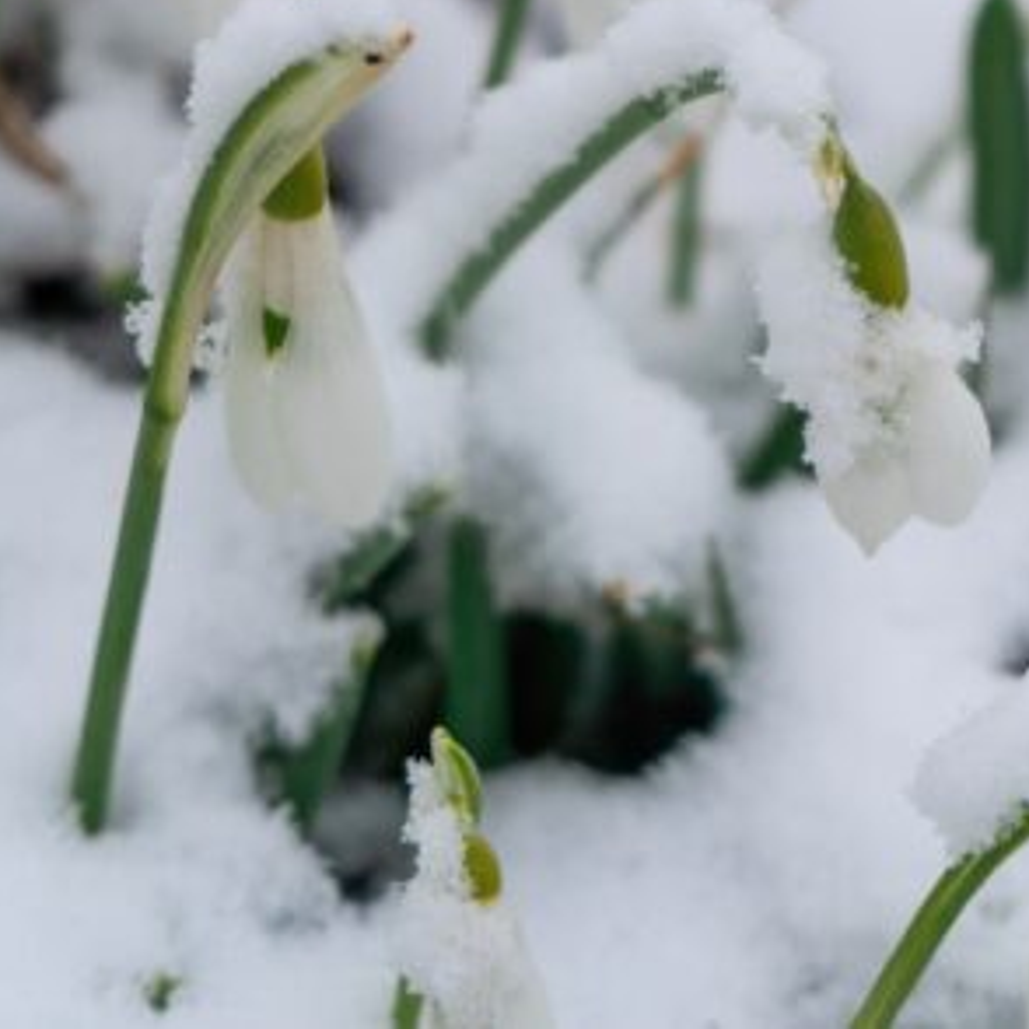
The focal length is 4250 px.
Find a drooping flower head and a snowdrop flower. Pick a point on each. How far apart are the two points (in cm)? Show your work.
Drooping flower head: at (302, 362), depth ≈ 31.7 cm
Snowdrop flower: at (918, 400), depth ≈ 31.3 cm
Difference across the image ≈ 4.6 cm
Depth difference = 31.7 - 31.3 = 0.4 cm
Distance = √(difference across the image² + depth difference²) = √(4.6² + 0.4²) = 4.6 cm
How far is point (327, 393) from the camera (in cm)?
31.8
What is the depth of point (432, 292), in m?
0.36
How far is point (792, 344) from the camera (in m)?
0.31
